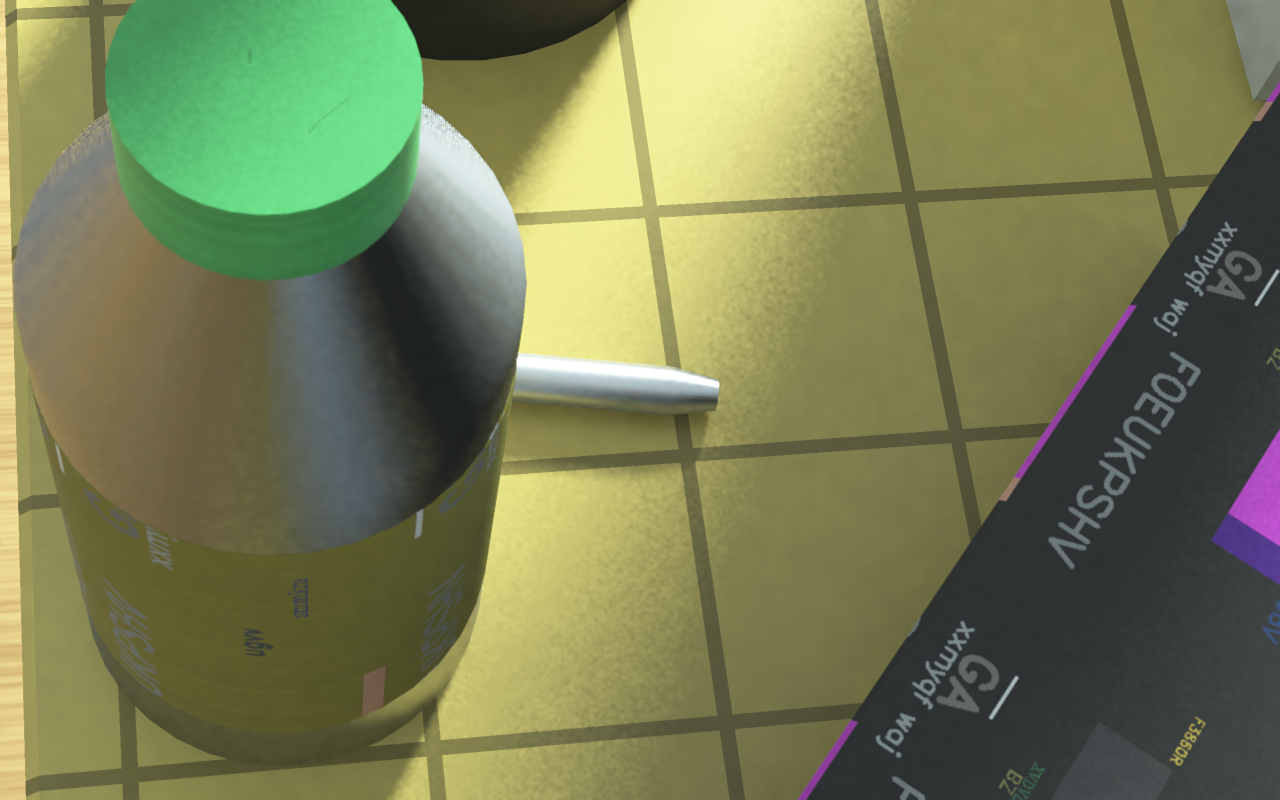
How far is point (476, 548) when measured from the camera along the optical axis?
12.41 inches

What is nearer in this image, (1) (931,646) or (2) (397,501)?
(2) (397,501)

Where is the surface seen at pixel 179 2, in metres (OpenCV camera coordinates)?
(-0.044, -0.038, 0.242)

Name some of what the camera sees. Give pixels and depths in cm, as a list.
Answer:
- plug (612, 385): 36.8 cm

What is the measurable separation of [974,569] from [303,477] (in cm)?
8.5

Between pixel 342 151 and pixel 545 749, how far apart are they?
13.5 cm

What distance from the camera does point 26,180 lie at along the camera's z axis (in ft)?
1.244

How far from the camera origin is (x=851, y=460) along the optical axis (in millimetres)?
375

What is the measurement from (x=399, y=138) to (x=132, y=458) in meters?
0.049

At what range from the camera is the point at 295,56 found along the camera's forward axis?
0.789ft

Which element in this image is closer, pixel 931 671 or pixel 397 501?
pixel 397 501

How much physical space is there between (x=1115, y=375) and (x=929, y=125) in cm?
9.9

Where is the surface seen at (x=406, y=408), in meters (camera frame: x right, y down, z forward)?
(-0.024, 0.001, 0.263)

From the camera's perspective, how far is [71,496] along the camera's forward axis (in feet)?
0.948

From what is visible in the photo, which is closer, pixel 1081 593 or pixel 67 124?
pixel 1081 593

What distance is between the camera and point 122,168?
0.241 m

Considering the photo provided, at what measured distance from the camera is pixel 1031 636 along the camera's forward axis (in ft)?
0.972

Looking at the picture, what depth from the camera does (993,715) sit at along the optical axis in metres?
0.291
